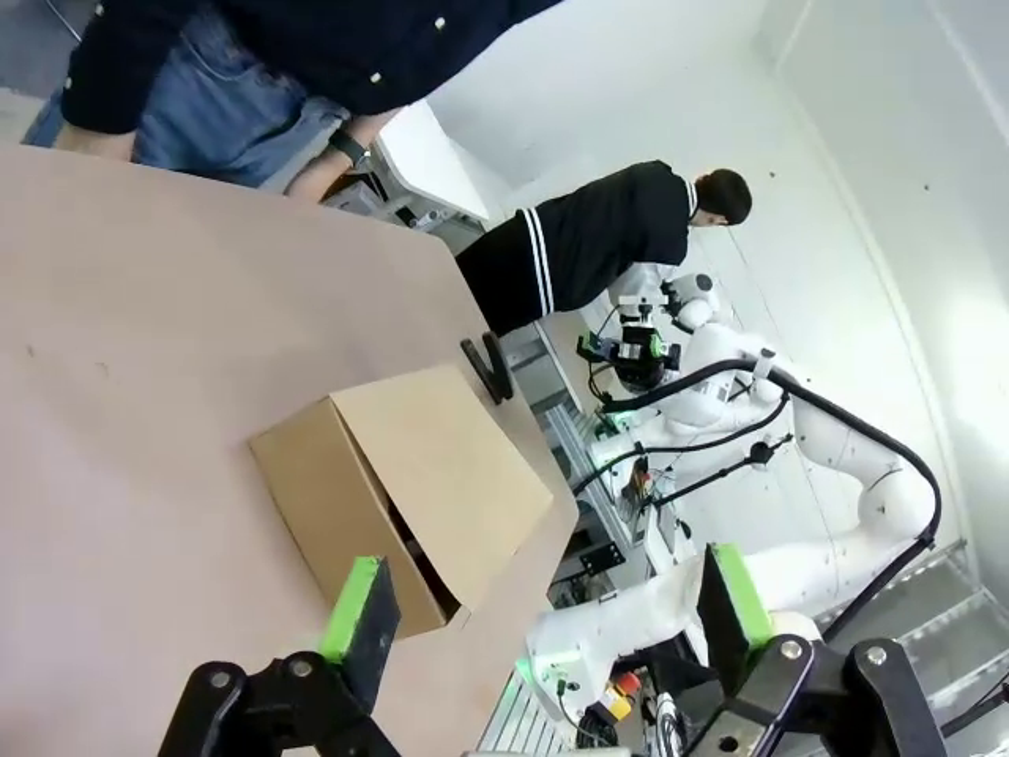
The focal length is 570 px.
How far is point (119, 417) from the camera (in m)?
0.301
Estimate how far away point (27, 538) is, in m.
0.211
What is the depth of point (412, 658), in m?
0.452
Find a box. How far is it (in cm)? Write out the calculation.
Pixel: (398, 469)
Opposite edges: (353, 388), (473, 610)
Size in pixels = √((473 - 353)² + (610 - 388)²) = 252 px
Real size ≈ 18.7 cm
Depth = focal length × real size / size in pixels = 570 × 18.7 / 252 = 42.3 cm
